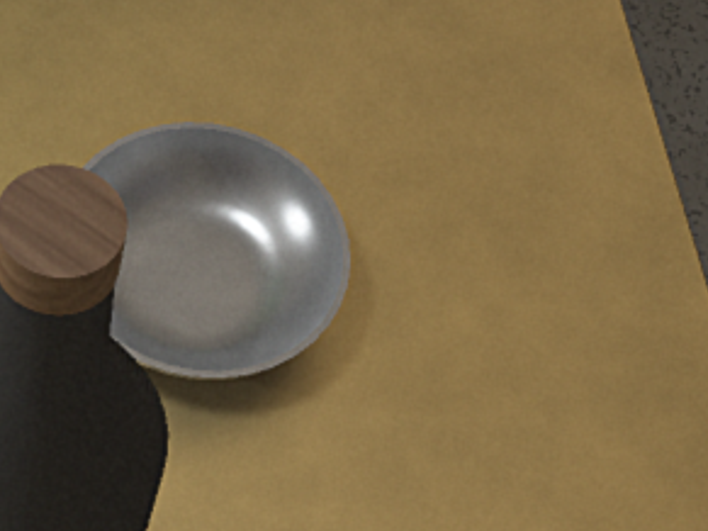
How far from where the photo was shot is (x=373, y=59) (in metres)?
0.787

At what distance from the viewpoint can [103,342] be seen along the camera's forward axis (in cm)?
38.8

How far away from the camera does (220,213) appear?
717 mm

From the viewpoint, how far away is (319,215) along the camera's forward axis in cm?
70.2

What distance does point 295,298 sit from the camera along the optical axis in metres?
0.696

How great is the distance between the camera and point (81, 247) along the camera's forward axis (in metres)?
0.350

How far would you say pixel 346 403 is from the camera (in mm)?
688

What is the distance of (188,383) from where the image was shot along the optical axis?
676mm

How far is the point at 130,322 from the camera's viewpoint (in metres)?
0.677
